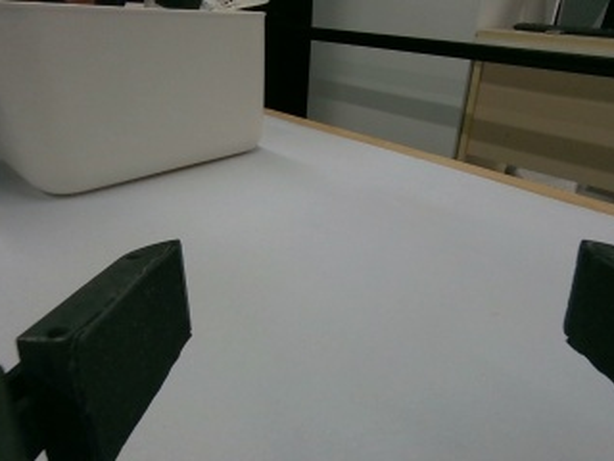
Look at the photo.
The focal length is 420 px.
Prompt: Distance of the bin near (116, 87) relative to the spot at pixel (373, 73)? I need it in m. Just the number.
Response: 1.462

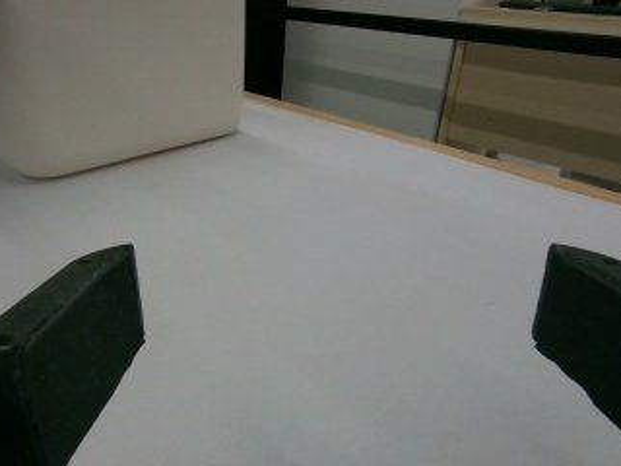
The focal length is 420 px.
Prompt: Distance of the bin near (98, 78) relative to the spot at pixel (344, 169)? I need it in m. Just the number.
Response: 0.229

